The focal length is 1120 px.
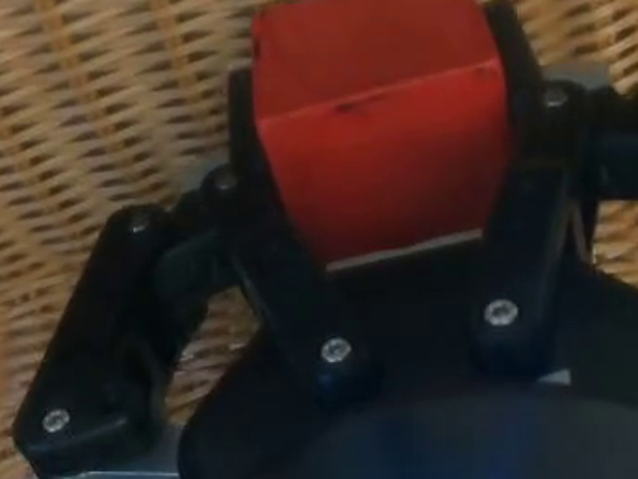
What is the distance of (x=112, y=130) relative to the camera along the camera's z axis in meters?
0.288

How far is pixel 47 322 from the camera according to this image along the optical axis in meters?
0.320

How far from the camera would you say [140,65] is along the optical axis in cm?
27.6

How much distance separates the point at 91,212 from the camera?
305mm

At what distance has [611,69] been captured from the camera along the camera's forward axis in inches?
11.38

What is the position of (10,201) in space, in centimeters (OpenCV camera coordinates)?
(-8.3, -1.0, 29.9)

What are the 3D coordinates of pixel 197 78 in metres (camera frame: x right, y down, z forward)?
(-0.030, -0.040, 0.282)

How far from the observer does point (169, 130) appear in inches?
11.38

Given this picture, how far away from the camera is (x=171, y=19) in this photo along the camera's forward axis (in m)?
0.269

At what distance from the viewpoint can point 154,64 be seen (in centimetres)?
27.6

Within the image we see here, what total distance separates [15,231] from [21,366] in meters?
0.041

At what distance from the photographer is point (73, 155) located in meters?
0.291

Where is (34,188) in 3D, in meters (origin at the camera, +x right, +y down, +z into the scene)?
(-0.076, -0.014, 0.297)
